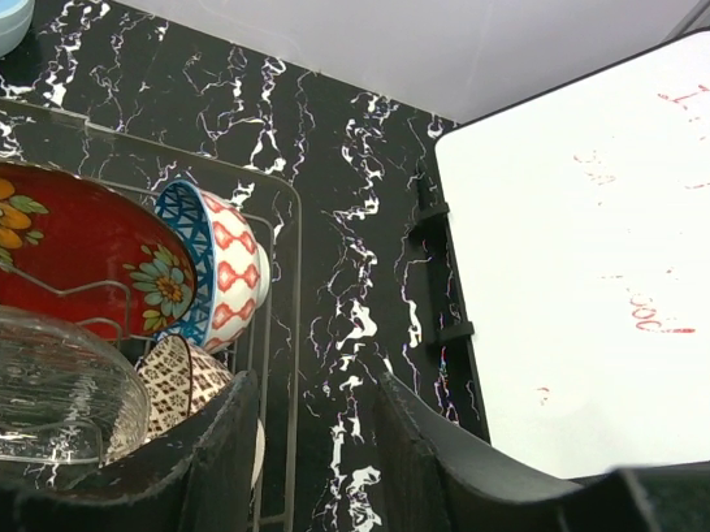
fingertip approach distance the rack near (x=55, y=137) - 0.33 metres.
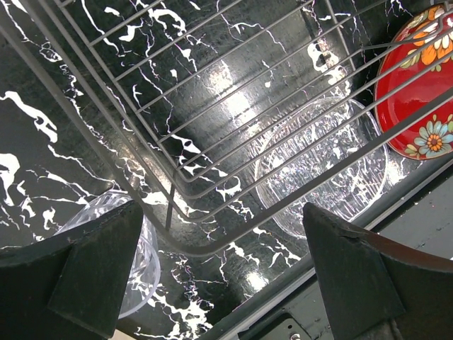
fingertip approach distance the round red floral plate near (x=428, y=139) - 0.15 metres.
